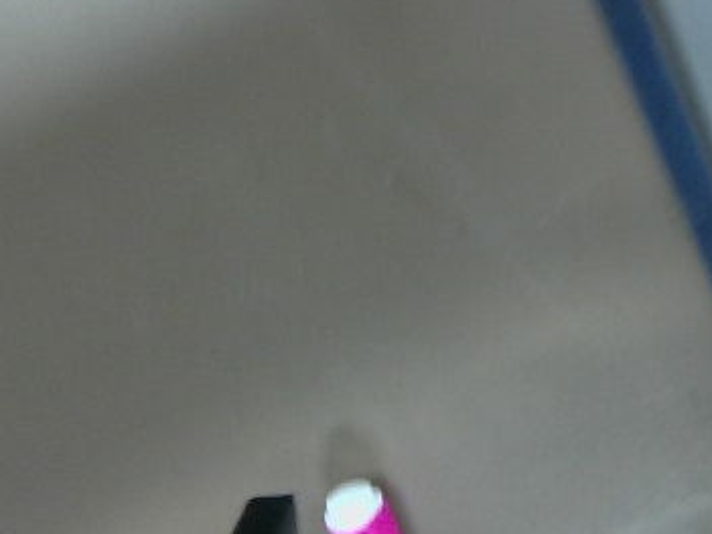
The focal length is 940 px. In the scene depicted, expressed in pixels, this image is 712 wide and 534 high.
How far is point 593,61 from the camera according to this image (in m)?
0.21

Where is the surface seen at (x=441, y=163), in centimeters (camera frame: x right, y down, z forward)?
(2.0, -2.4, 21.9)

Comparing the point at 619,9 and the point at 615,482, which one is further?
the point at 615,482

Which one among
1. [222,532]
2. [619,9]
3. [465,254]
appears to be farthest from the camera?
[222,532]

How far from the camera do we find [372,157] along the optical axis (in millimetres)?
221

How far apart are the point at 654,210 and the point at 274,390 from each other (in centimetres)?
10.3

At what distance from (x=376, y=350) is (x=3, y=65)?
10.9 cm

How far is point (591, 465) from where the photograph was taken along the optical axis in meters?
0.24

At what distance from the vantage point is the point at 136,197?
230 millimetres

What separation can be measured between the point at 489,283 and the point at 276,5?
0.269ft

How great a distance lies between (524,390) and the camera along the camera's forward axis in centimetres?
23.5

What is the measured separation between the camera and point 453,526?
248mm

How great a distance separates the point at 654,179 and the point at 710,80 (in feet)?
0.09

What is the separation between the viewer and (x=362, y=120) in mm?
219

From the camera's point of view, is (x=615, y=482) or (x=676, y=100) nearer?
(x=676, y=100)

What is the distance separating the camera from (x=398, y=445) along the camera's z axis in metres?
0.24

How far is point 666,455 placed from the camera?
0.774ft

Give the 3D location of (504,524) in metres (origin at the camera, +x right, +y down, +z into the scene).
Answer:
(0.038, 0.066, 0.246)

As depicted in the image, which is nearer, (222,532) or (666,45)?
(666,45)

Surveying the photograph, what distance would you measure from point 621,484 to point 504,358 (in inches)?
1.81

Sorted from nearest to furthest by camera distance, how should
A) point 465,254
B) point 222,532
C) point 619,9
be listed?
point 619,9 → point 465,254 → point 222,532

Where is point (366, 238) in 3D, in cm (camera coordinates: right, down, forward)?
(0.3, -0.7, 22.7)

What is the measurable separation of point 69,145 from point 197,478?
89mm
